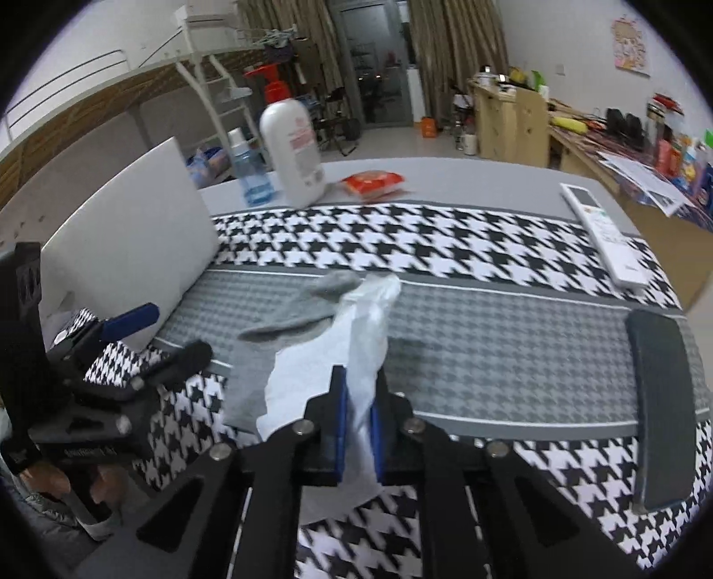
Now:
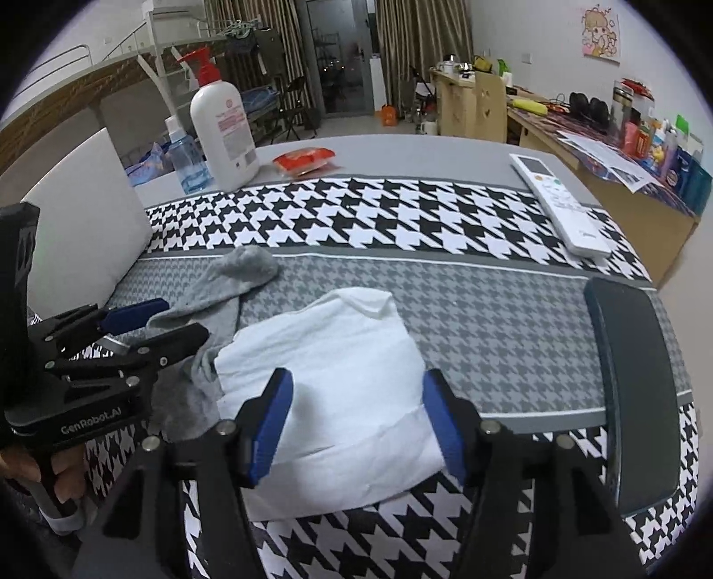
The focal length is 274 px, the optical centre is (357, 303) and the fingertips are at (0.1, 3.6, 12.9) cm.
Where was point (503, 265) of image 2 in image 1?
[561, 297]
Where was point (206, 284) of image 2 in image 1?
[298, 303]
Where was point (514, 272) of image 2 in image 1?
[570, 303]
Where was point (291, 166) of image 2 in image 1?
[363, 189]
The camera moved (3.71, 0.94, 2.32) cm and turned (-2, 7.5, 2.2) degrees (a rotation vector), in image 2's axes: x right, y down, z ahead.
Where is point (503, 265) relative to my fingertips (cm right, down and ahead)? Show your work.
Same point in image 1: (561, 297)
Lens distortion: significant, but it mostly cancels in the depth
With the camera's turn undone = (561, 297) rotated by (2, -7.5, -2.2) degrees = (510, 282)
Parallax in y = 282 - 265 = 17 px
Pixels from centre = 282 - 303 = -21 px
Depth = (focal length * move down - pixels from centre * move ahead) / parallax = (274 * 0.94 - (-21) * 2.32) / 17 = (257.56 - (-48.72)) / 17 = 306.28 / 17 = 18.0 cm
Right of the camera: about 10.7 cm
Down from the camera: about -2.8 cm
From the fingertips = (right, down, depth) - fingertips = (10.7, -2.8, 18.0) - (0.1, 3.6, 12.9) = (10.6, -6.4, 5.1) cm
If I closed now, would that point be between the fingertips? no
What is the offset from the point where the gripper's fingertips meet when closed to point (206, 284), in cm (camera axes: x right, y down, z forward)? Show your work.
Same point in image 1: (298, 303)
Lens distortion: too large to triangulate
Depth: about 17.5 cm
Right of the camera: about -10.8 cm
Down from the camera: about -1.4 cm
From the fingertips = (right, down, depth) - fingertips = (-10.8, -1.4, 17.5) - (0.1, 3.6, 12.9) = (-10.9, -5.0, 4.6) cm
If I closed now, would that point be between the fingertips? no
